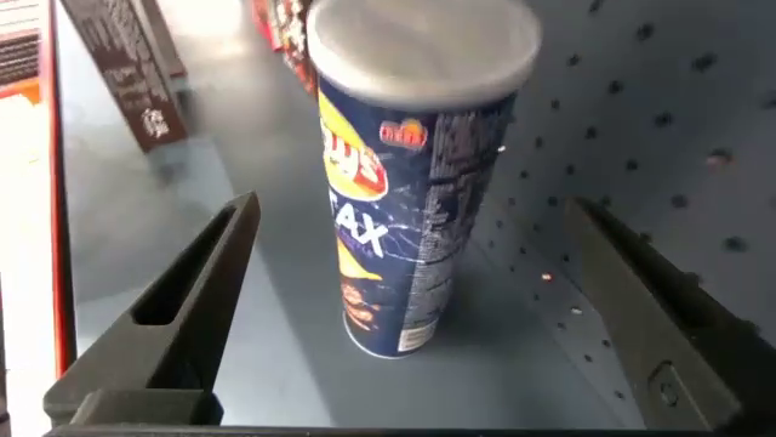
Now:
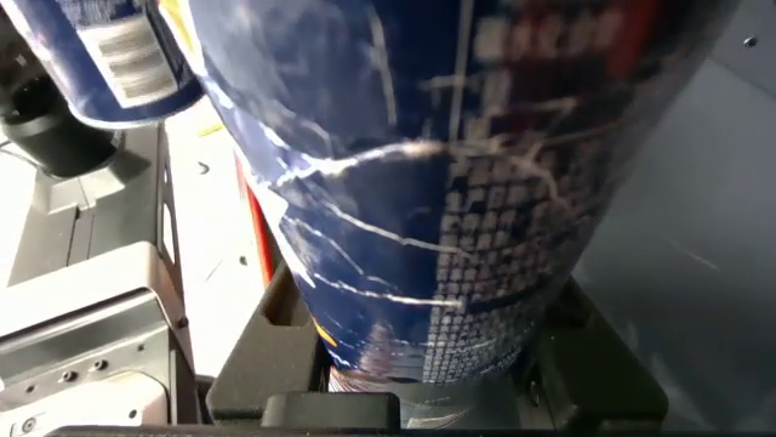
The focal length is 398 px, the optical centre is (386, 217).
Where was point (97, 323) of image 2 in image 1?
out of view
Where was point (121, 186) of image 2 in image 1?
out of view
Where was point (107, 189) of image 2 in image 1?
out of view
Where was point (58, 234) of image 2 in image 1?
out of view
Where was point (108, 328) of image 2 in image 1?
out of view
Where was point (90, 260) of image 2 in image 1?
out of view
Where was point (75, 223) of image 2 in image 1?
out of view
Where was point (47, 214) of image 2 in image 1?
out of view
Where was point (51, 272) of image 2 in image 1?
out of view
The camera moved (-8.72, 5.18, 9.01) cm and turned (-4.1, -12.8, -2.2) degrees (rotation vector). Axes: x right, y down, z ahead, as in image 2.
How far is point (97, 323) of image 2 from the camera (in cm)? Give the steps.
Same point in image 1: out of view, so can't triangulate
Depth by eye ≈ 33.4 cm
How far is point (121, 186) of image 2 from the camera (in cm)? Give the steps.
Same point in image 1: out of view, so can't triangulate
Depth by eye ≈ 41.9 cm
